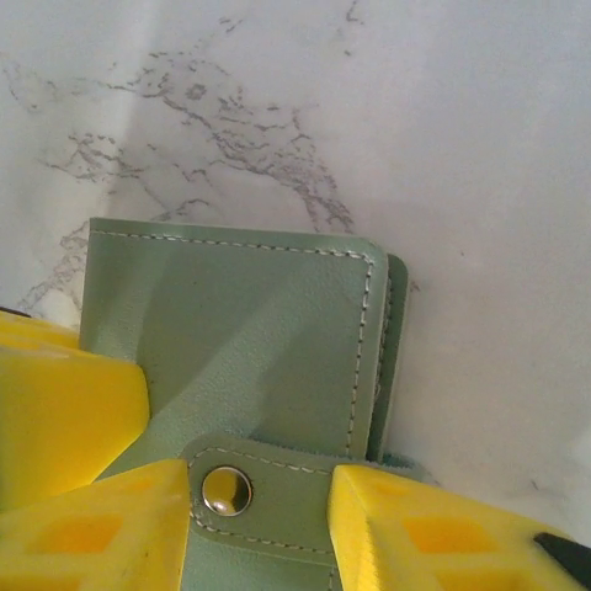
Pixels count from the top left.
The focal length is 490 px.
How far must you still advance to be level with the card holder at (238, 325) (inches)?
0.7 in
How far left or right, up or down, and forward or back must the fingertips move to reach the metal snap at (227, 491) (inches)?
left by 0.3 in, down by 0.2 in, forward by 0.1 in
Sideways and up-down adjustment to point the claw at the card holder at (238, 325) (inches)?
left by 0.2 in, up by 1.0 in
